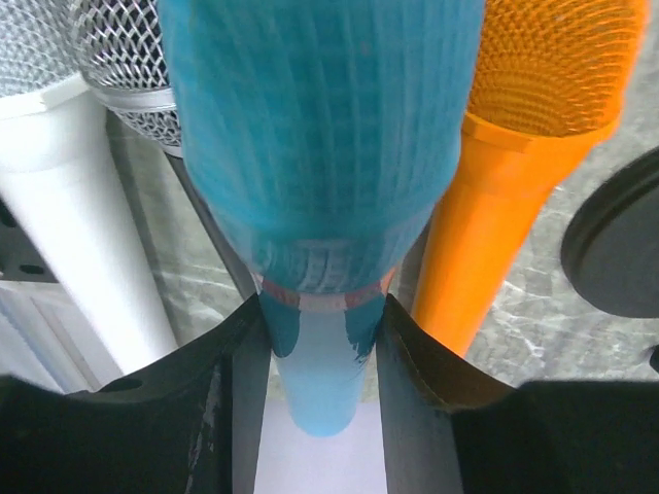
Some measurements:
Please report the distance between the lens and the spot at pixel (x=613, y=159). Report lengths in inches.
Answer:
6.6 in
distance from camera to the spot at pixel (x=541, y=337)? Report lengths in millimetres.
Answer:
263 mm
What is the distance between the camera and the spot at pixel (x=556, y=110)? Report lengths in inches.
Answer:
4.3 in
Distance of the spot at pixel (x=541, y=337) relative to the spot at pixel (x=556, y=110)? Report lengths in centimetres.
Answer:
19.0 cm
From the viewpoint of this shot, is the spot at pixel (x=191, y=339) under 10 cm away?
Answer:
No
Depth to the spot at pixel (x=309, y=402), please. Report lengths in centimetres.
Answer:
15.2 cm
